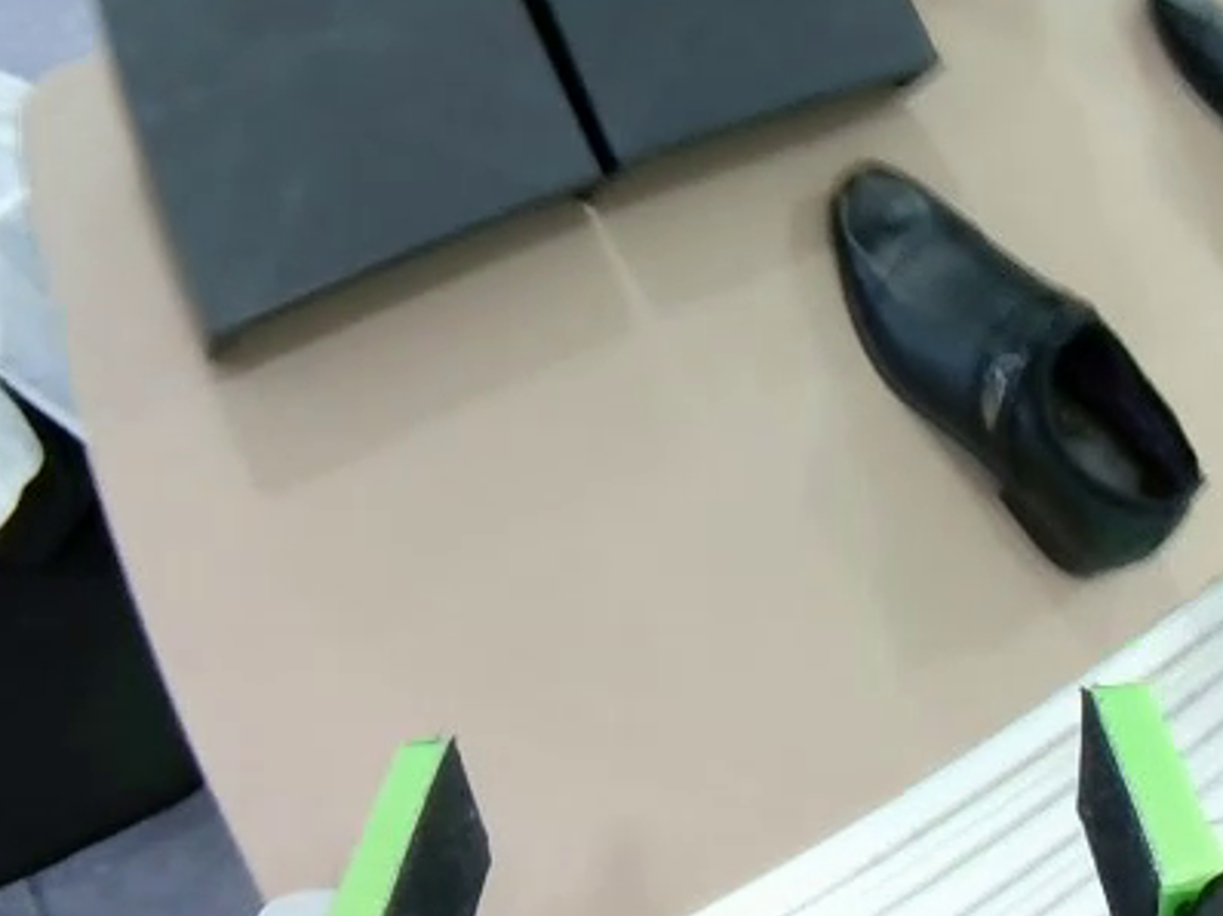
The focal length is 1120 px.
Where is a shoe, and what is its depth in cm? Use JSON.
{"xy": [978, 342], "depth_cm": 56.7}
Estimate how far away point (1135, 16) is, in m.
0.776
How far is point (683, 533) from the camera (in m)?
0.560
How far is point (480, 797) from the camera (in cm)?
49.5
